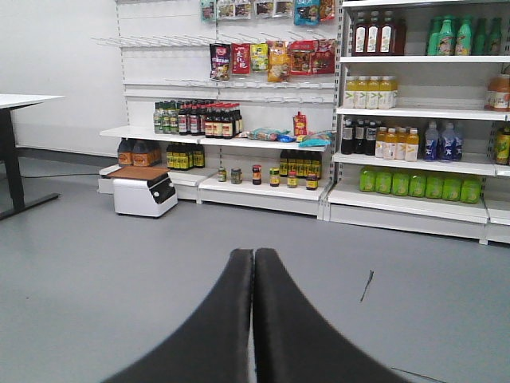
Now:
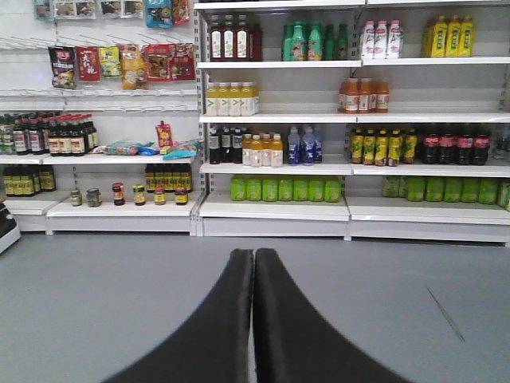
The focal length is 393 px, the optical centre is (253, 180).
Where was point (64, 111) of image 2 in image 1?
[217, 100]
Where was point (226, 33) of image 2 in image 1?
[371, 28]
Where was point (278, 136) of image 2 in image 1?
[415, 130]
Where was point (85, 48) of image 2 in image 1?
[239, 45]
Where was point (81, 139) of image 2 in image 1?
[230, 124]
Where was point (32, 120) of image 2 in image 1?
[193, 106]
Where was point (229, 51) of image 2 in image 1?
[372, 46]
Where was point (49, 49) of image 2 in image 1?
[210, 45]
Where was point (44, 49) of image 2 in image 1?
[206, 46]
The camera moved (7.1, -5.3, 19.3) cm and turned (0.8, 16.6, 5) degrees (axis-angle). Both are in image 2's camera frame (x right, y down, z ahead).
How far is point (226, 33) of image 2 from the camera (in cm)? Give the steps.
Match in image 1: (371, 28)
Lens distortion: small
With the camera's turn undone = (371, 28) rotated by (-0.8, -16.6, -5) degrees = (241, 35)
Parallax in x = 241 - 226 = 15 px
Pixels from centre = 241 - 253 = -12 px
Depth = (focal length · move right - pixels from centre · move ahead) / parallax = (393 · 7.1 - (-12) · 19.3) / 15 = (2790.3 - (-231.6)) / 15 = 3021.9 / 15 = 201.5 cm
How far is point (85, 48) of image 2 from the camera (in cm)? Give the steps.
Match in image 1: (239, 45)
Lens distortion: small
With the camera's turn undone = (239, 45) rotated by (-0.8, -16.6, -5) degrees = (108, 50)
Parallax in x = 108 - 85 = 23 px
Pixels from centre = 108 - 253 = -145 px
Depth = (focal length · move right - pixels from centre · move ahead) / parallax = (393 · 7.1 - (-145) · 19.3) / 23 = (2790.3 - (-2798.5)) / 23 = 5588.8 / 23 = 243.0 cm
